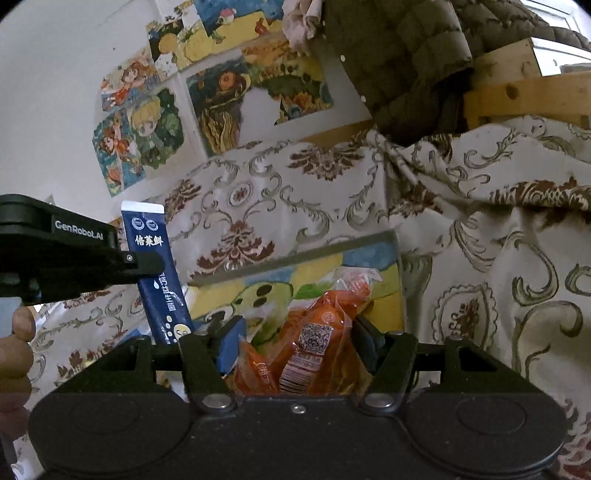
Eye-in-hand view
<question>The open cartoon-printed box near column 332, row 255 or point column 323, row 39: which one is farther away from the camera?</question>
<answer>Point column 323, row 39.</answer>
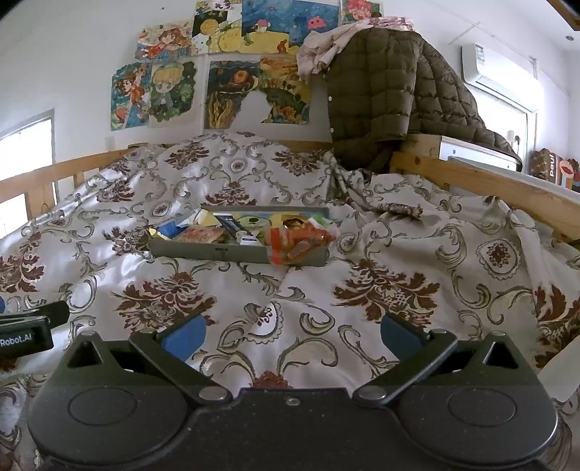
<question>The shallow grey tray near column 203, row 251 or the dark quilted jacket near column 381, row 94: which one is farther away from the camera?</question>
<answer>The dark quilted jacket.</answer>
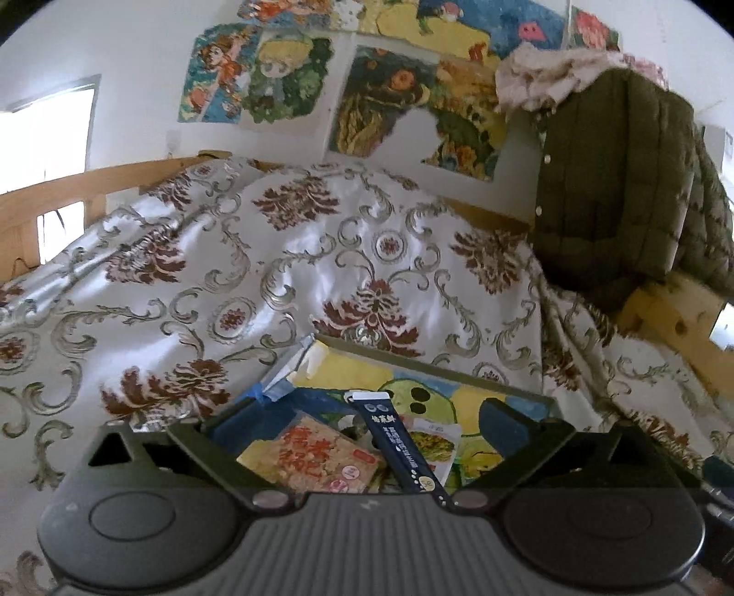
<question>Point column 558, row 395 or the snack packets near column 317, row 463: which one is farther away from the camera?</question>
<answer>Point column 558, row 395.</answer>
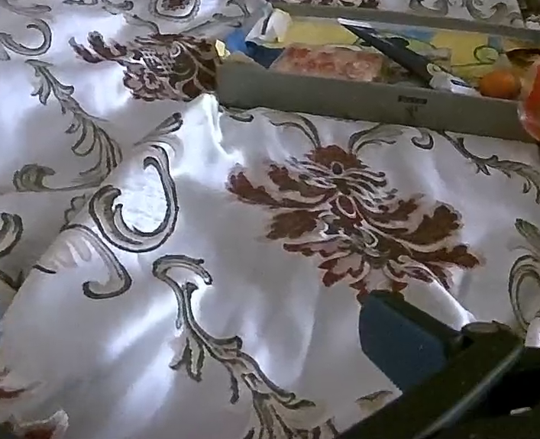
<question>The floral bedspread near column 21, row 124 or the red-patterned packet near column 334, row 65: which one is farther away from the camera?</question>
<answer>The red-patterned packet.</answer>
